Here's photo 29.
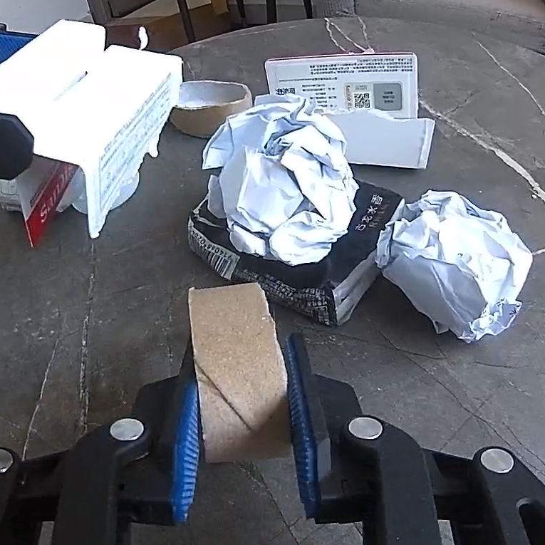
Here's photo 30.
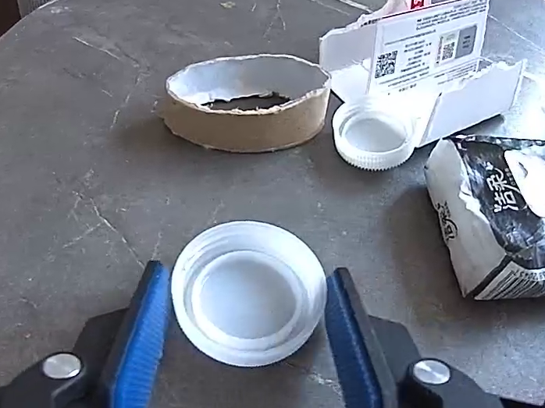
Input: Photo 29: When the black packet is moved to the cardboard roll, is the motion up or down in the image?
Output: down
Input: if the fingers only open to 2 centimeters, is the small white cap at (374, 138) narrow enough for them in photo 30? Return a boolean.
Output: false
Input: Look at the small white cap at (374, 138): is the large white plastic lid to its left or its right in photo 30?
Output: left
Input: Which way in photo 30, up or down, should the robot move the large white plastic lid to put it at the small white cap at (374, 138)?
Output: up
